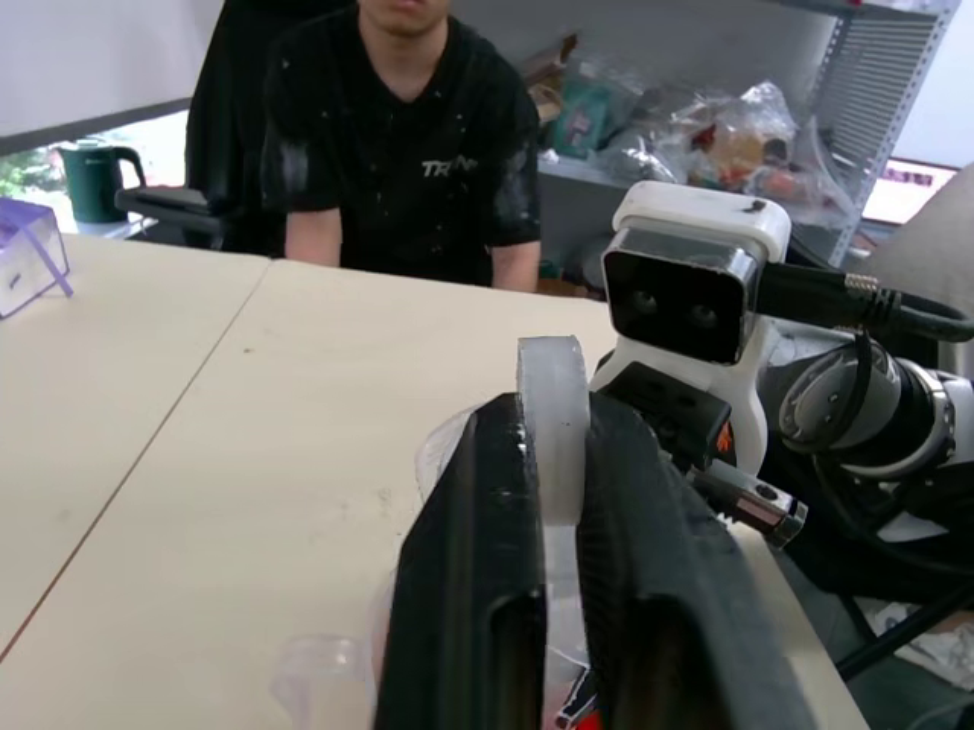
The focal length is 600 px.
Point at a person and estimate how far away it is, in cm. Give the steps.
Location: (404, 137)
Opposite edges: (264, 146), (536, 146)
Size in pixels = 536 − 264 = 272 px
Real size ≈ 39.4 cm
Distance = focal length × real size ÷ size in pixels = 600 × 39.4 ÷ 272 = 86.9 cm
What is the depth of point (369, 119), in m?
0.843
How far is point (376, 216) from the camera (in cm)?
88.7
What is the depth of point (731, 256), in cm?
15.3
